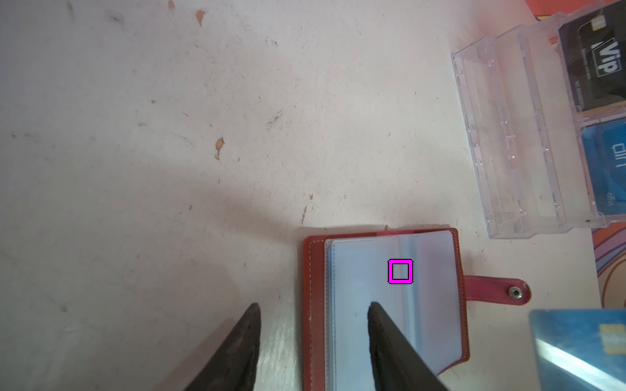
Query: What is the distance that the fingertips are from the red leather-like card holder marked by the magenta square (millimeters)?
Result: 81
